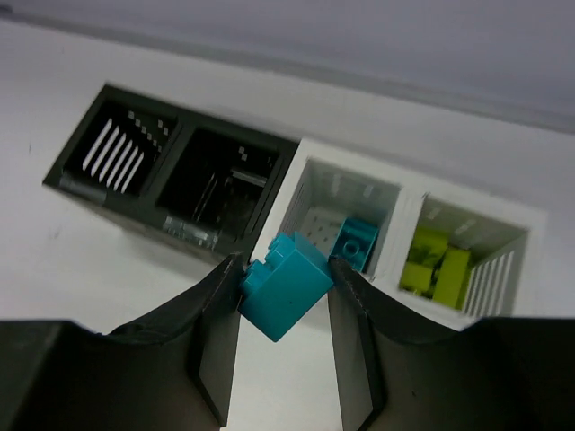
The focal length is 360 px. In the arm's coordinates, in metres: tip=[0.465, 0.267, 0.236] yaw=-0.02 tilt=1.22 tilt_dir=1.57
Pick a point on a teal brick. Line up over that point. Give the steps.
Teal brick: at (283, 295)
Spot straight below the gripper: (284, 263)
Error right in the image ≈ 0.000 m
Error up in the image ≈ -0.016 m
Image right, in the arm's axes = (cos(yaw), sin(yaw)) = (cos(-0.02), sin(-0.02)) = (1.000, -0.020)
Image up, in the arm's axes = (-sin(yaw), cos(yaw)) = (0.020, 1.000)
Move = error right * image right + error up * image up = 0.000 * (1.000, -0.020) + (-0.016) * (0.020, 1.000) = (0.000, -0.016) m
Goal = tip + move = (0.465, 0.267) + (0.000, -0.016) = (0.465, 0.251) m
Length of the move = sqrt(0.000^2 + (-0.016)^2) = 0.016 m
Lined up before moving (within 0.02 m)? 0.016 < 0.02, so yes
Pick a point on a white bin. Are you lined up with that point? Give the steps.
White bin: at (315, 202)
Spot straight below the gripper: (284, 263)
Error right in the image ≈ 0.017 m
Error up in the image ≈ 0.106 m
Image right, in the arm's axes = (cos(yaw), sin(yaw)) = (cos(-0.02), sin(-0.02)) = (1.000, -0.020)
Image up, in the arm's axes = (-sin(yaw), cos(yaw)) = (0.020, 1.000)
Move = error right * image right + error up * image up = 0.017 * (1.000, -0.020) + 0.106 * (0.020, 1.000) = (0.019, 0.106) m
Goal = tip + move = (0.465, 0.267) + (0.019, 0.106) = (0.484, 0.373) m
Length of the move = sqrt(0.019^2 + 0.106^2) = 0.108 m
Lined up (within 0.02 m)? 0.108 >= 0.02, so no
